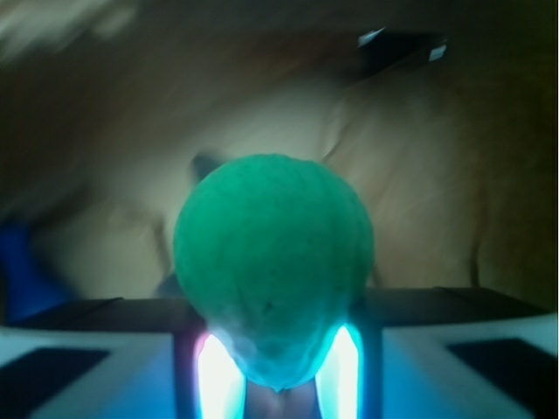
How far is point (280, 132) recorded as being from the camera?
0.437ft

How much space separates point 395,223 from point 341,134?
0.162ft

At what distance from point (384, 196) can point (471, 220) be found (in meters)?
0.043

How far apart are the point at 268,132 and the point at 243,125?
0.040 ft

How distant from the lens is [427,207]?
0.451 ft

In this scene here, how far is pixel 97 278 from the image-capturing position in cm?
13.3

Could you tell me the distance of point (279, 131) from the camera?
5.24 inches

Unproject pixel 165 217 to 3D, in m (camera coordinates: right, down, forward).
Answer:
(-0.047, 0.002, 0.135)

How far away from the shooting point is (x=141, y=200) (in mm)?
133

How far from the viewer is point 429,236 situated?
5.43 inches

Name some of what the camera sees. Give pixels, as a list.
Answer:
- green ball (272, 261)

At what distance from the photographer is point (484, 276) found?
0.135m

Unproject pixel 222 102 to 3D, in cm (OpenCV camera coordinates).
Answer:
(-2.0, -5.0, 13.0)

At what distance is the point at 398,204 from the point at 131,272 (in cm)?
13.1

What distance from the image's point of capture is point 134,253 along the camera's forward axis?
0.440 ft
